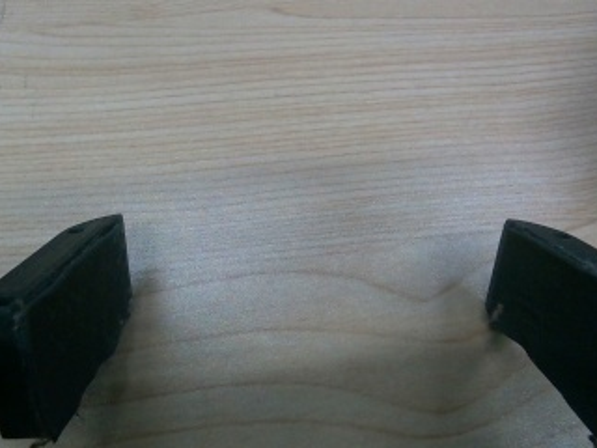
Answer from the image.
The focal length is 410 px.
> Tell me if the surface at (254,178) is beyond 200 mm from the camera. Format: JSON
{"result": false}
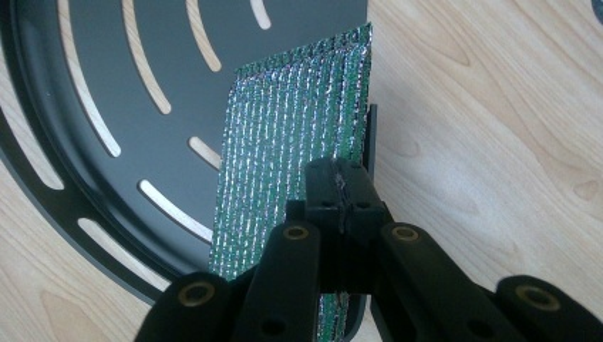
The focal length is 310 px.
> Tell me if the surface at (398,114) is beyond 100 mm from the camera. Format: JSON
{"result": true}
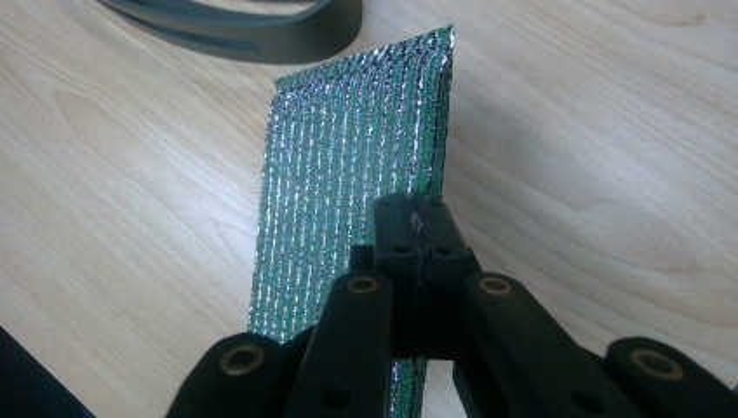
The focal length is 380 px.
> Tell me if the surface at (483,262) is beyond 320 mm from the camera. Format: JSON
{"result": false}
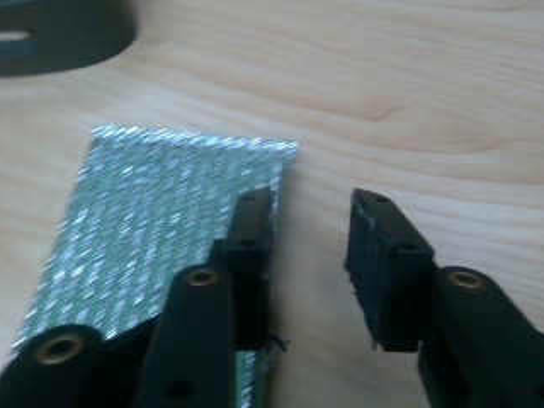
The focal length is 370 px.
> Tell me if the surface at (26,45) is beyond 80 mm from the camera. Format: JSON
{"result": true}
